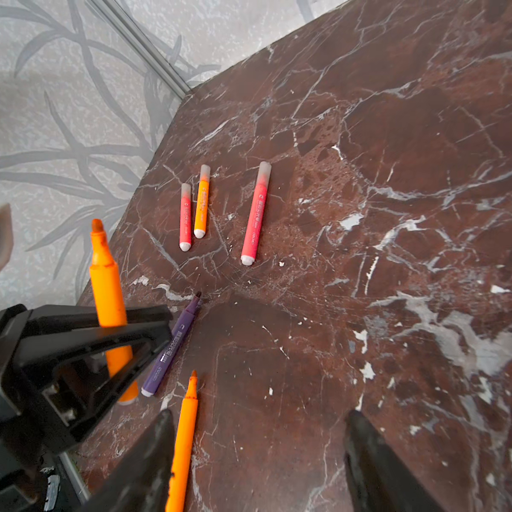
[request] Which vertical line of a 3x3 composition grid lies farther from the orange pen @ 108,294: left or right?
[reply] right
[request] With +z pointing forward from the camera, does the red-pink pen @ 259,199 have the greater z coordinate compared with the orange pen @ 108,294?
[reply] yes
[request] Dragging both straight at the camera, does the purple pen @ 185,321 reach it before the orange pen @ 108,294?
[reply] no
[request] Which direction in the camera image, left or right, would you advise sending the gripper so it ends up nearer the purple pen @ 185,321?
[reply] left
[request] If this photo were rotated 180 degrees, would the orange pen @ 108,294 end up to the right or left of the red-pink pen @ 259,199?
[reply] right
